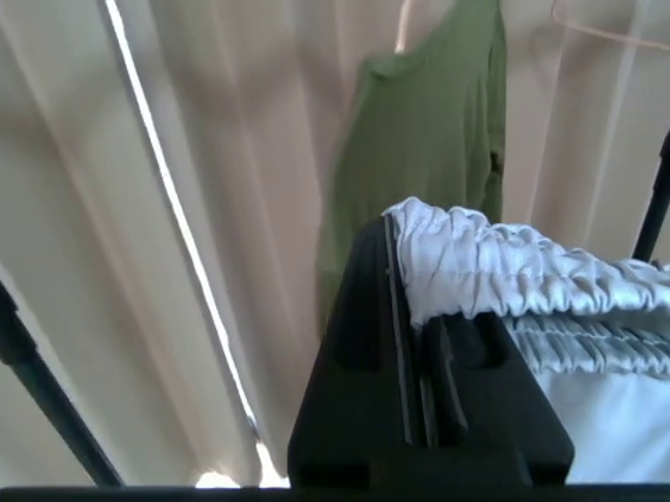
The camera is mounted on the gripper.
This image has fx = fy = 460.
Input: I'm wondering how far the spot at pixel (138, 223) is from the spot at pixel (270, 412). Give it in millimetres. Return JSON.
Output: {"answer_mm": 478}
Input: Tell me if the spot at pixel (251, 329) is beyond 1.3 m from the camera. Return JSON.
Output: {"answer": false}
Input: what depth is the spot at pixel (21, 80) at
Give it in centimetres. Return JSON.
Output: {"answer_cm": 53.0}
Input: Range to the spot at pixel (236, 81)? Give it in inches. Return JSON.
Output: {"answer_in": 23.3}
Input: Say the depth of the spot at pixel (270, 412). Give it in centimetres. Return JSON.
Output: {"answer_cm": 92.2}
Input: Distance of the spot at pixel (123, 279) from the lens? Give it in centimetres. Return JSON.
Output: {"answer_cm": 71.9}
